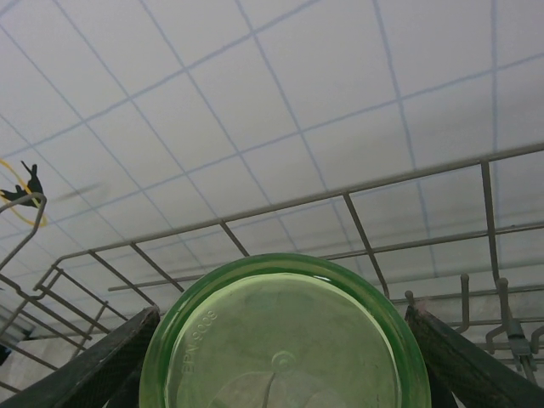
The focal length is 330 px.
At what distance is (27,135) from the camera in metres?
0.330

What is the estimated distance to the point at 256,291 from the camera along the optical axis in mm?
89

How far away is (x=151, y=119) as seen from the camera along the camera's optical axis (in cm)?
29.4

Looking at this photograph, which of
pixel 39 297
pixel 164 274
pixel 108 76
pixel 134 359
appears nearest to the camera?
pixel 134 359

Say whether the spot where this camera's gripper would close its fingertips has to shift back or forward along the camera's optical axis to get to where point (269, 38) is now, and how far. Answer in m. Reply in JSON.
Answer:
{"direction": "forward", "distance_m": 0.138}

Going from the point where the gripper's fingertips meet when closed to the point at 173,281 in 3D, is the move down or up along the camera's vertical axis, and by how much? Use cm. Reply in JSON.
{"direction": "down", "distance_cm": 6.4}

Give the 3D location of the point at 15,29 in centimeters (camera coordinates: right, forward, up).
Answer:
(-20.4, 25.9, 13.8)

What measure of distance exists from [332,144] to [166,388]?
0.236 metres

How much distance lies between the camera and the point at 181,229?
0.379 m

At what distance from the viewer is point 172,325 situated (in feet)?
0.266

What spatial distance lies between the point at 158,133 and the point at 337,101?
16.2 cm

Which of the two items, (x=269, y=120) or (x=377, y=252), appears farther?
(x=377, y=252)

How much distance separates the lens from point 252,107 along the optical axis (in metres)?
0.270

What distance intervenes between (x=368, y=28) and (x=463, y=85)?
0.079 m

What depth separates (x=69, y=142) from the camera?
1.073 feet

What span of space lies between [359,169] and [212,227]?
6.92 inches

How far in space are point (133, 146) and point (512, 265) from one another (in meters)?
0.387

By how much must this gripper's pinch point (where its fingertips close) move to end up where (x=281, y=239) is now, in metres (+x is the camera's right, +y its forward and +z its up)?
(0.005, 0.273, -0.004)

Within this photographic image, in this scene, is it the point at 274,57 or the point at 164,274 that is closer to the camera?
the point at 274,57

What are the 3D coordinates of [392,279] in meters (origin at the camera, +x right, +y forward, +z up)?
(0.129, 0.365, -0.082)

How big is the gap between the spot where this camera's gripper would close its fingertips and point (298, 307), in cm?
1.2

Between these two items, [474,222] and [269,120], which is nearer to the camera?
[269,120]

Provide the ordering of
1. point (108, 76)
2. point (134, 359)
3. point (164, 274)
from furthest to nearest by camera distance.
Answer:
point (164, 274) → point (108, 76) → point (134, 359)

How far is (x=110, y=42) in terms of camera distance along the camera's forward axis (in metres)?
0.253

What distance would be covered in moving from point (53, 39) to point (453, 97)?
30.8 cm

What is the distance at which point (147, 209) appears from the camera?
14.72 inches

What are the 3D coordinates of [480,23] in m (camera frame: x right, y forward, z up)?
(0.128, 0.205, 0.113)
